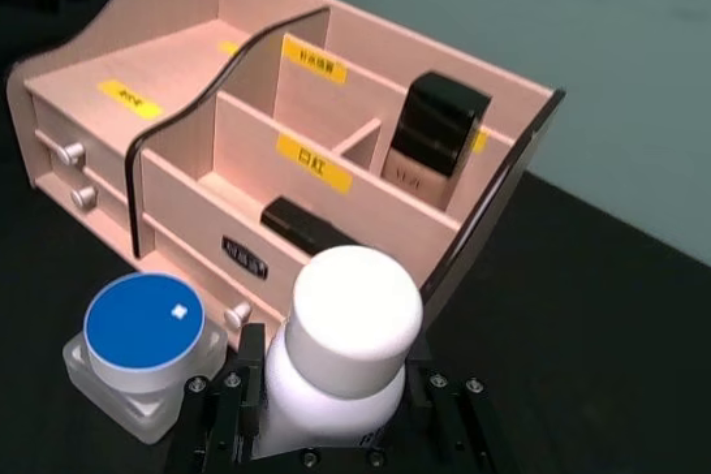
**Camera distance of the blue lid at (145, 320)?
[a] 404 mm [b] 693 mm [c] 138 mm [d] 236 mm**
d

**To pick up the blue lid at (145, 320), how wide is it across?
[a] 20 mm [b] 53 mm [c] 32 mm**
b

